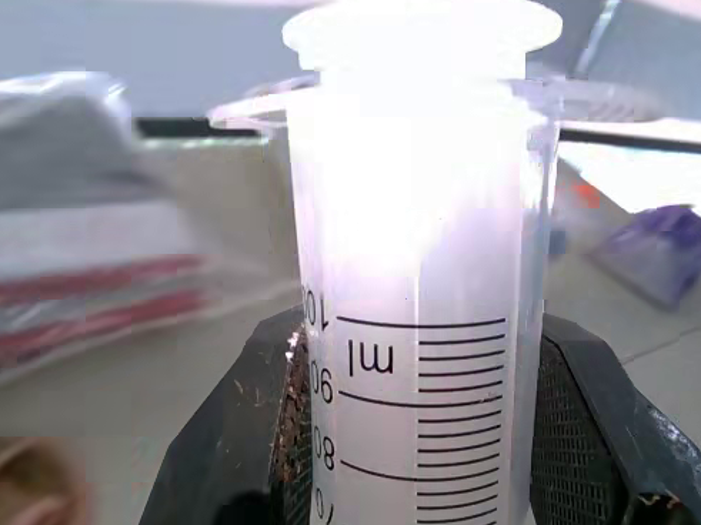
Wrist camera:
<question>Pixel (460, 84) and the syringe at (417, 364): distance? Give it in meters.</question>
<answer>0.035</answer>
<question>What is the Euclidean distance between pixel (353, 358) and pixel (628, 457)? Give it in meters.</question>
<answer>0.035</answer>
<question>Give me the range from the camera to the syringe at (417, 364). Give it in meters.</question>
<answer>0.072</answer>
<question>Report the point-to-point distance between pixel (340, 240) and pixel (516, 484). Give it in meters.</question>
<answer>0.043</answer>
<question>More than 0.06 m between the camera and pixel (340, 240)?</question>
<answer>yep</answer>
